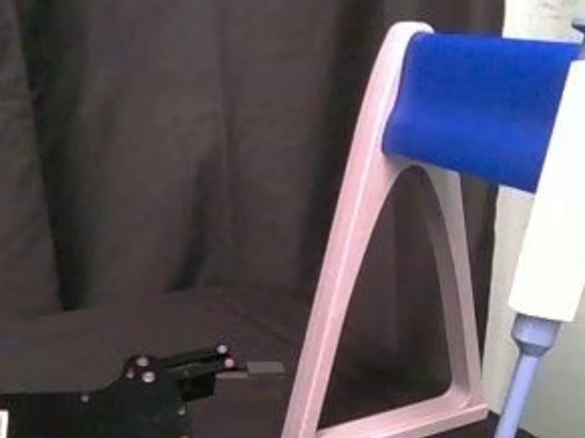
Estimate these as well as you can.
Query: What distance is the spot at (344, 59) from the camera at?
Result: around 32.3 in
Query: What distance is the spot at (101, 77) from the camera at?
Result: around 29.1 in
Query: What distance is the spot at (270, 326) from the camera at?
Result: around 28.8 in
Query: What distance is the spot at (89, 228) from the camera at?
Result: around 30.4 in
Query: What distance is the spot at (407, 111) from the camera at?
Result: around 17.9 in
